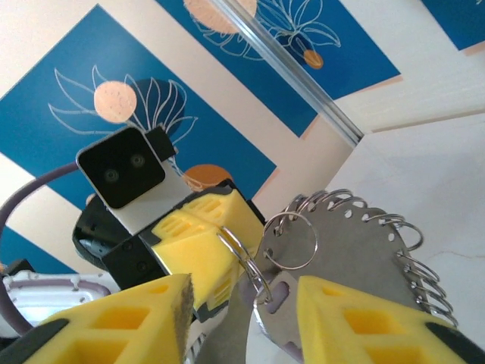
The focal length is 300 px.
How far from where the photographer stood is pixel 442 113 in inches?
24.97

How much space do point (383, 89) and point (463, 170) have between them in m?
0.283

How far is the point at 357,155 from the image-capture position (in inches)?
31.81

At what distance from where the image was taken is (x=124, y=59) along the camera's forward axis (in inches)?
29.05

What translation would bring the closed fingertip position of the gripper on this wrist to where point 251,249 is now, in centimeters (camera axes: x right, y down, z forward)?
(0.3, -0.6, 2.7)

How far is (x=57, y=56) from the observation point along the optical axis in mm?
696

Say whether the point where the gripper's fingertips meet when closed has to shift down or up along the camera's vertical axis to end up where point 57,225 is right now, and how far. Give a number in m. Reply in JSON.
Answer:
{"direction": "down", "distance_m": 0.071}

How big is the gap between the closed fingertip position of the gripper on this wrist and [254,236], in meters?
0.037

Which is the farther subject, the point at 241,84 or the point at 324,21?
the point at 241,84

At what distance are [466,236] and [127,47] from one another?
0.799m

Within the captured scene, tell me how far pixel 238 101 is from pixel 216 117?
0.258 feet

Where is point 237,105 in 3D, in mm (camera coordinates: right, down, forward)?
(-9, -210, 821)

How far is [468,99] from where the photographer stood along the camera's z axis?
568 millimetres

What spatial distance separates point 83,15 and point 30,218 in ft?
1.640

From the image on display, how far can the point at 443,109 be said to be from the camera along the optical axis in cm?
62.5

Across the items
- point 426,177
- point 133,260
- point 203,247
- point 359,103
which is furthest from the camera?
point 359,103

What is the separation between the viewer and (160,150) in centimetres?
19.8

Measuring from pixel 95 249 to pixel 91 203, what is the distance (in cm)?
4.1

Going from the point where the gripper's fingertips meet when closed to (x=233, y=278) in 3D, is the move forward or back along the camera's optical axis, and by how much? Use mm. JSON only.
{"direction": "forward", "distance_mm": 34}

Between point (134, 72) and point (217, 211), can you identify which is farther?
point (134, 72)

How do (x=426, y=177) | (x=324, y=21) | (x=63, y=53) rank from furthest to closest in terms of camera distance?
(x=63, y=53)
(x=324, y=21)
(x=426, y=177)

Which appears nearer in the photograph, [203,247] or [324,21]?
[203,247]

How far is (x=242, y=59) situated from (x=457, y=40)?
1.627ft

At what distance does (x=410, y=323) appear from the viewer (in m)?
0.063

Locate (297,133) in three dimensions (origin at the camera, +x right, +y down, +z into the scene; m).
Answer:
(0.165, -0.143, 0.873)

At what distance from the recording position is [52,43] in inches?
27.26

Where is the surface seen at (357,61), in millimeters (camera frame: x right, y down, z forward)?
(268, -275, 676)
